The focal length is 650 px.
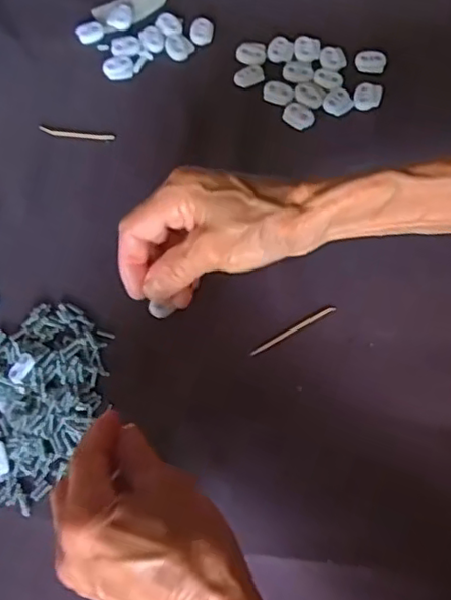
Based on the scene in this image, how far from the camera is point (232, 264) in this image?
34.8cm

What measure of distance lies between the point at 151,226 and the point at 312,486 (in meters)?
0.170

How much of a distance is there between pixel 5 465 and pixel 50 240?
0.490ft

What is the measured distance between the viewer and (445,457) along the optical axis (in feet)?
1.207

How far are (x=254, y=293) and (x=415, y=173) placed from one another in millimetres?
122

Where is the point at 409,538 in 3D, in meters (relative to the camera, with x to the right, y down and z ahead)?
(0.101, 0.131, 0.349)

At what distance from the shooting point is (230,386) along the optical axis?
0.384 meters

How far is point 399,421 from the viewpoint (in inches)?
14.90

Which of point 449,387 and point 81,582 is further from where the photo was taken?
point 449,387

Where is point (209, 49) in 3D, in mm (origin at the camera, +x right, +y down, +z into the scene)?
(-12, -188, 493)

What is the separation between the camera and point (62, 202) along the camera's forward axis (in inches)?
17.69

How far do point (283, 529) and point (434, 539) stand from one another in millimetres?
83

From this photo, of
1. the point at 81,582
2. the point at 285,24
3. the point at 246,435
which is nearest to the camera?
the point at 81,582

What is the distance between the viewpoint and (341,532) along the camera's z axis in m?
0.351

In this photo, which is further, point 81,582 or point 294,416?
point 294,416

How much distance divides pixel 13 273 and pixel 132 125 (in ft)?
0.449

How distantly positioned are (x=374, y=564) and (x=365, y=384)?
10.2cm

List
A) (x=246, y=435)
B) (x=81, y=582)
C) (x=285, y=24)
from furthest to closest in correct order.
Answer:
(x=285, y=24) → (x=246, y=435) → (x=81, y=582)

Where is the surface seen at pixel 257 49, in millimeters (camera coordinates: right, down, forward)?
(24, -186, 486)

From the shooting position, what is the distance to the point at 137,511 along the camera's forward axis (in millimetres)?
281

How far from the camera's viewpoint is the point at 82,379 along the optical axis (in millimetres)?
386

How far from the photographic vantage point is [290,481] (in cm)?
36.3

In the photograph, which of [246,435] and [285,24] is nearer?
[246,435]
